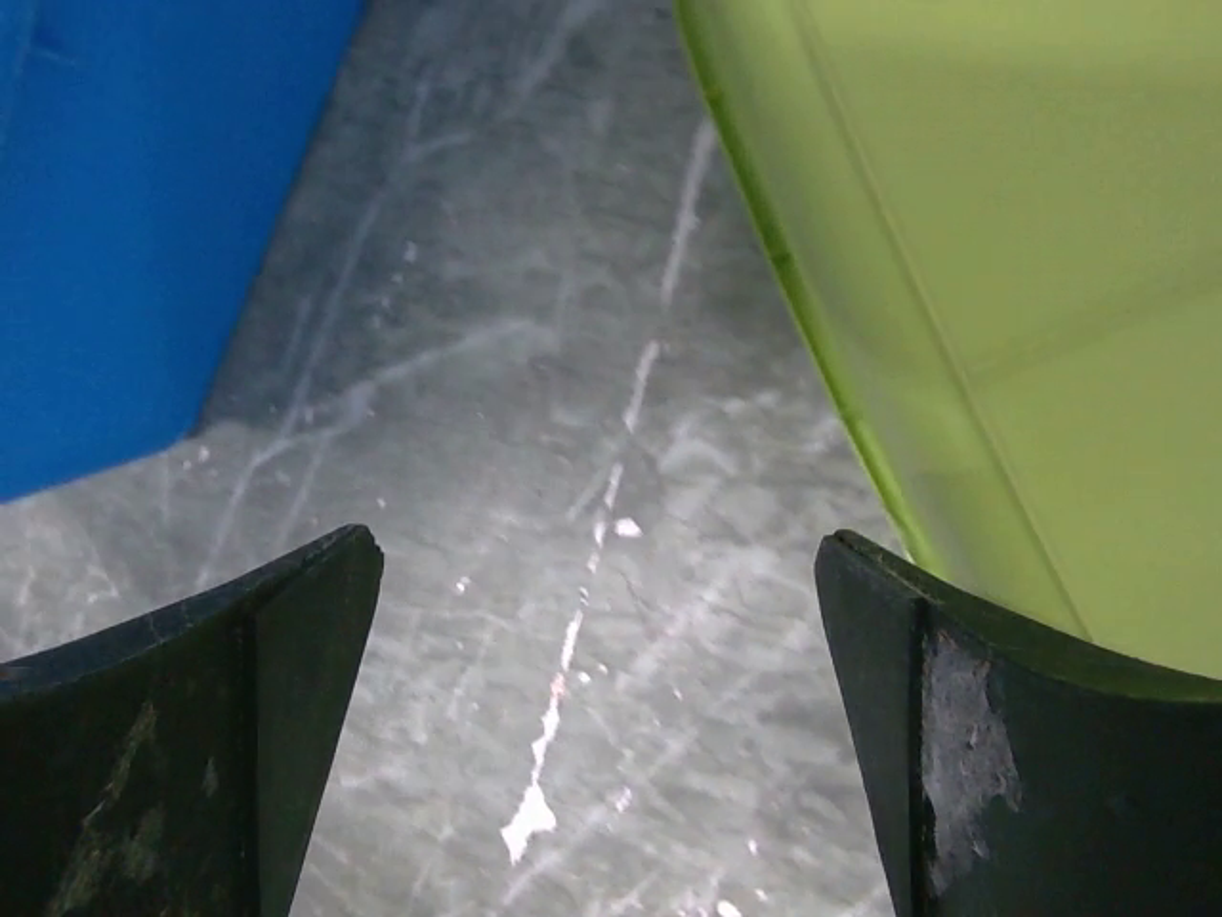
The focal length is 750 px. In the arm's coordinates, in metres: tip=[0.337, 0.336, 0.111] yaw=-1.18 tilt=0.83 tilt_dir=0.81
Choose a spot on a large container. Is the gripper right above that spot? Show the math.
Large container: at (159, 119)
Where the gripper would land: (743, 466)
Error right in the picture ≈ -0.157 m
Error up in the picture ≈ 0.104 m
Picture right, in the arm's axes = (cos(yaw), sin(yaw)) = (cos(-1.18), sin(-1.18)) = (0.381, -0.925)
Picture up, in the arm's axes = (-sin(yaw), cos(yaw)) = (0.925, 0.381)
Move = error right × picture right + error up × picture up = -0.157 × (0.381, -0.925) + 0.104 × (0.925, 0.381) = (0.036, 0.185) m
New position = tip + move = (0.337, 0.336) + (0.036, 0.185) = (0.373, 0.521) m
Distance to move = √(0.036² + 0.185²) = 0.188 m
Lined up (within 0.02 m)? 0.188 ≥ 0.02, so no
